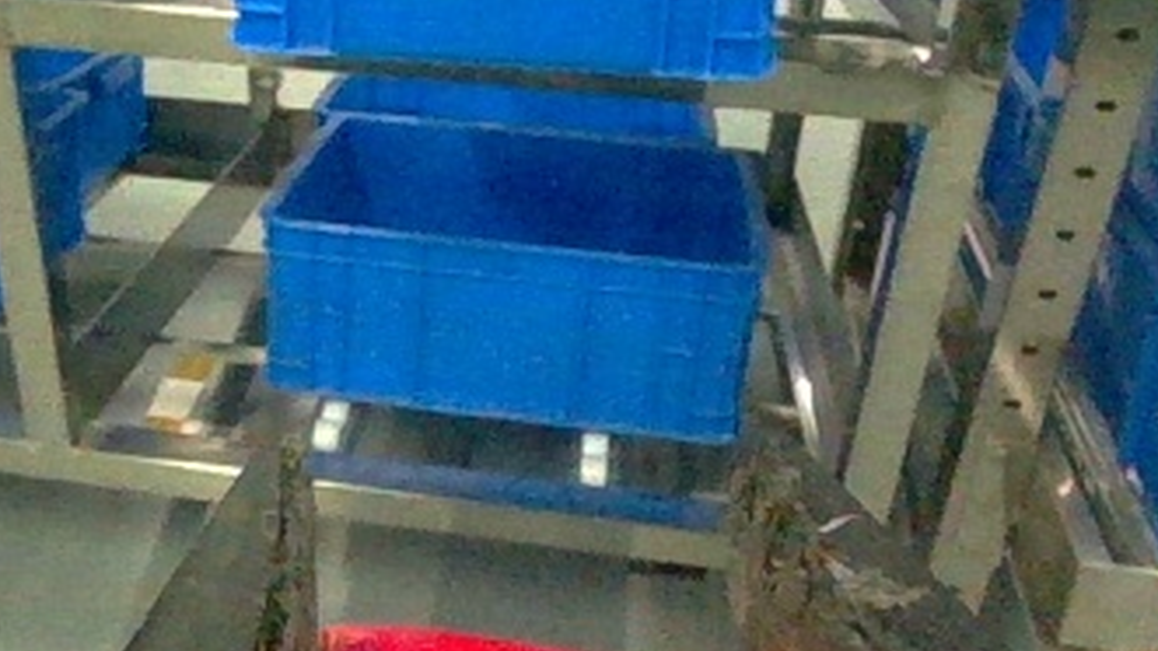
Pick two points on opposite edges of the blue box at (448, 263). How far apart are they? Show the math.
Real span ≈ 40.4 cm
Opposite edges: (267, 242), (757, 301)
Span in the image = √((757 − 267)² + (301 − 242)²) = 494 px
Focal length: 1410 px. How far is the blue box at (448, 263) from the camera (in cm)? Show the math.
Distance = focal length × real span ÷ span in the image = 1410 × 40.4 ÷ 494 = 115.3 cm
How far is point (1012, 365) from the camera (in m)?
1.011
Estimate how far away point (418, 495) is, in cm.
114.1
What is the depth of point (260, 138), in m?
1.754
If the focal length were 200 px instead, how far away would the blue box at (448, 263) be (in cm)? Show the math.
Distance = focal length × real span ÷ span in the image = 200 × 40.4 ÷ 494 = 16.4 cm
